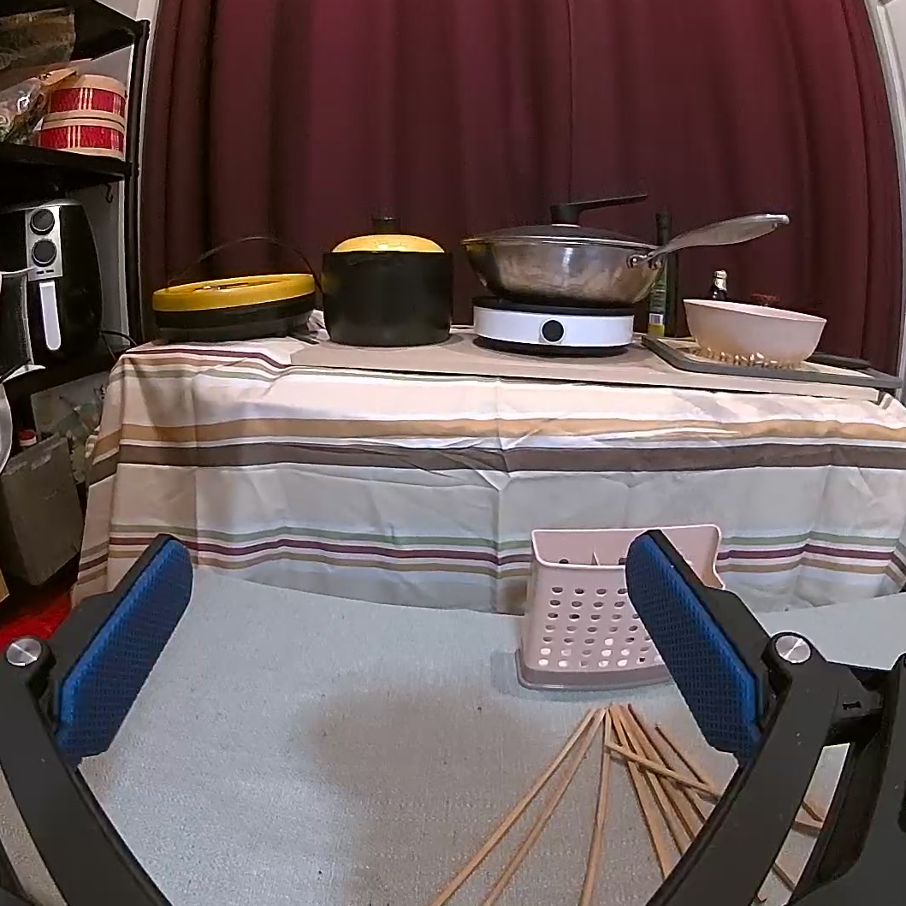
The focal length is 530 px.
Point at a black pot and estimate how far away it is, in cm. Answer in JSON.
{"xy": [388, 293], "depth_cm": 79.0}
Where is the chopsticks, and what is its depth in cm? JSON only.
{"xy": [598, 806], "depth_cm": 29.1}
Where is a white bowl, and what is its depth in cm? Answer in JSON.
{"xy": [752, 331], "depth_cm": 60.3}
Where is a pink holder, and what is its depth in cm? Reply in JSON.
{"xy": [589, 626], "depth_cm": 41.5}
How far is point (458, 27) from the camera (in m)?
0.952
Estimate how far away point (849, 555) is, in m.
0.518
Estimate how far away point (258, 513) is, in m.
0.699
